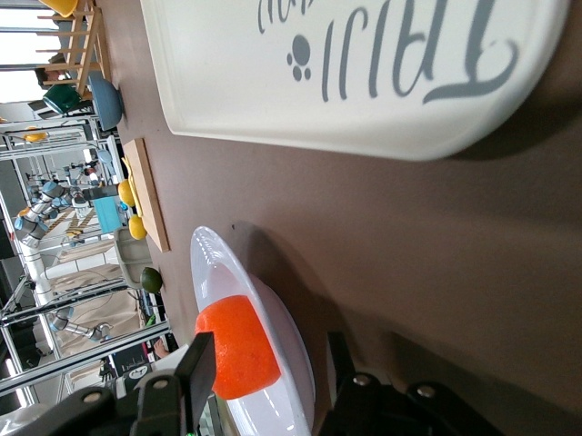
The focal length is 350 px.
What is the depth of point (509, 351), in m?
0.104
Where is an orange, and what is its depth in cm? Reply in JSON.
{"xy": [247, 368], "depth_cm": 22.9}
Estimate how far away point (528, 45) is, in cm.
7.6
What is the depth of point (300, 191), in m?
0.193
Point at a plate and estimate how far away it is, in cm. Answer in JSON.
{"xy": [279, 409], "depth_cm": 28.1}
